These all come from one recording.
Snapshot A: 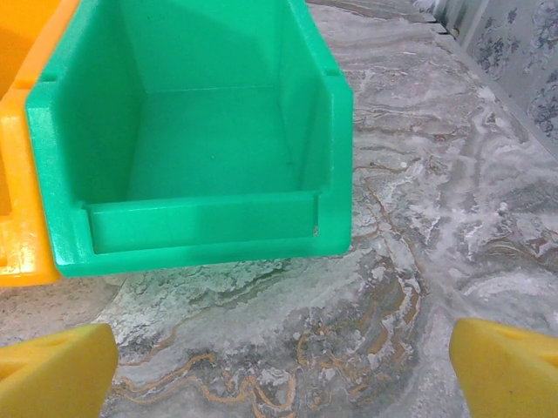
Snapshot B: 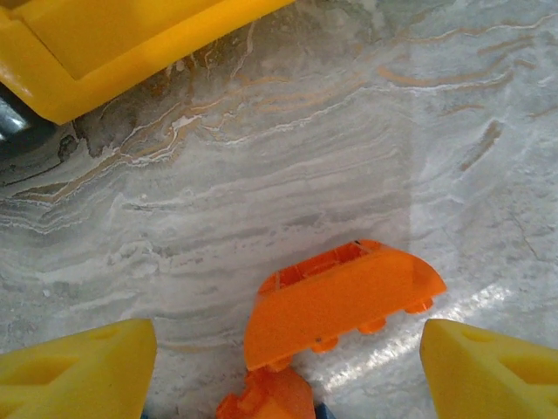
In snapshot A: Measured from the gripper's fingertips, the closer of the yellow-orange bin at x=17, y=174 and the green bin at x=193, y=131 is the yellow-orange bin.
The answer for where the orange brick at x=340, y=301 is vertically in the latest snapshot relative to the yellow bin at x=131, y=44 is down.
